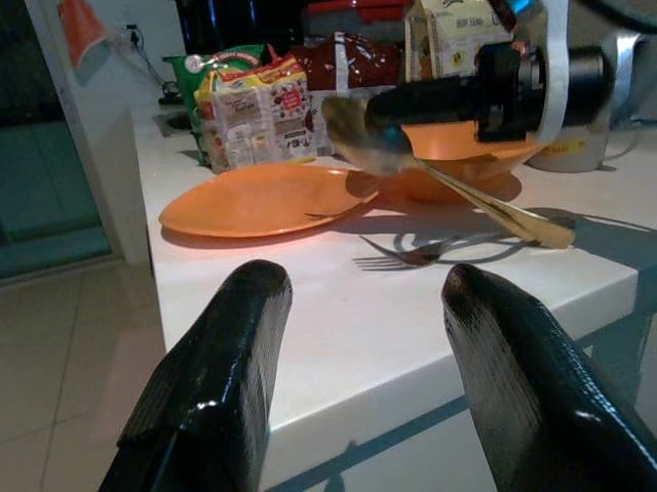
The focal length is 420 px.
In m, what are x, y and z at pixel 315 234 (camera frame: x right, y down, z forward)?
(-0.016, -0.010, 0.379)

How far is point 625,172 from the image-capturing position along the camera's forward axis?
18.37 inches

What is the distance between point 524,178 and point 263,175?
1.038 ft

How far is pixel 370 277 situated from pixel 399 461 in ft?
0.407

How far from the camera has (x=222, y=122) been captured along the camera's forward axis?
0.545 metres

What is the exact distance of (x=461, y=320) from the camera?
0.093 metres

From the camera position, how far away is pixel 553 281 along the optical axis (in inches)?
11.20

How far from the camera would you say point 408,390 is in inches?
8.92

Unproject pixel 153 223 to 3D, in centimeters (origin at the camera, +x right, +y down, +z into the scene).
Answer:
(-19.2, -2.3, 44.4)

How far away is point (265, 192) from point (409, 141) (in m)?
0.253

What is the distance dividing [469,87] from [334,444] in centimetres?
21.5

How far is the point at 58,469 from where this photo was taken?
0.990m

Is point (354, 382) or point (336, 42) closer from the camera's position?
point (354, 382)

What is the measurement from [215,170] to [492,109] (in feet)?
1.464

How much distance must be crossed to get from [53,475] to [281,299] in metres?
1.216

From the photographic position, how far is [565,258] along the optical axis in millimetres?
309

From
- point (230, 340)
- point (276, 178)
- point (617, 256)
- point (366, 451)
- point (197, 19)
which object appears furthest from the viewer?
point (197, 19)

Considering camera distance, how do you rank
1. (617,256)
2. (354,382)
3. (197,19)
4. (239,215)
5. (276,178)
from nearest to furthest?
1. (354,382)
2. (617,256)
3. (239,215)
4. (276,178)
5. (197,19)

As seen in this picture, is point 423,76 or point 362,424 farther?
point 423,76

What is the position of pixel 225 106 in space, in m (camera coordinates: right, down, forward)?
(-0.141, -0.182, 0.540)

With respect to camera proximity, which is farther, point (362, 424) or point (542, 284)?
point (542, 284)

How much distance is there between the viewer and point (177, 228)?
371 mm

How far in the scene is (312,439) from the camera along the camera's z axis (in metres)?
0.207
